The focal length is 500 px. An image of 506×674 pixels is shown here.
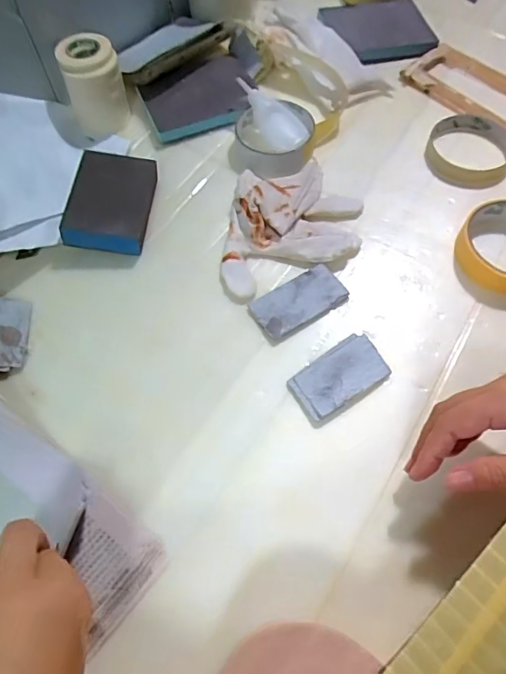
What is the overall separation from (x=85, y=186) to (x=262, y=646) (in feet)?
1.287

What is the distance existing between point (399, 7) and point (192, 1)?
247 mm

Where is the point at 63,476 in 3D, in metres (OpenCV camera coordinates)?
(-0.135, 0.099, 0.353)

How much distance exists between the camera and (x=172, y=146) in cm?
52.2

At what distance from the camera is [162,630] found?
12.08 inches

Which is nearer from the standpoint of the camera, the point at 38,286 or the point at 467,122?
the point at 38,286

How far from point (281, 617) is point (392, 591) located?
73mm

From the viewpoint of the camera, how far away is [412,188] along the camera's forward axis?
1.572 feet

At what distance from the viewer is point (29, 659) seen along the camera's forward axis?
0.738 feet

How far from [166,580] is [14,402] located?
0.180 meters

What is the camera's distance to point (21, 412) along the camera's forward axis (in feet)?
1.245

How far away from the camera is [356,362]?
0.388 meters

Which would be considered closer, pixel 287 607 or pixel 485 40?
pixel 287 607

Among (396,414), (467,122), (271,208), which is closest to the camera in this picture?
(396,414)

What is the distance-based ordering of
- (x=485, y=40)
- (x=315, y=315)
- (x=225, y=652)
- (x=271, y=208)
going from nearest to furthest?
1. (x=225, y=652)
2. (x=315, y=315)
3. (x=271, y=208)
4. (x=485, y=40)

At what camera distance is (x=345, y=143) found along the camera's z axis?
1.672 feet

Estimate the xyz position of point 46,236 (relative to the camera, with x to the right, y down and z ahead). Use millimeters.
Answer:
(-187, -91, 447)

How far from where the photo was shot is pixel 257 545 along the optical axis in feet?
1.093

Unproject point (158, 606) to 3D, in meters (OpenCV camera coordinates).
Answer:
(-0.060, 0.171, 0.314)

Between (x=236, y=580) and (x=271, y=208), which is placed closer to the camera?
(x=236, y=580)

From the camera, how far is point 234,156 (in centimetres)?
49.6

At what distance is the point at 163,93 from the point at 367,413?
0.403 metres

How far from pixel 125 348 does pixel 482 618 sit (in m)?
0.306
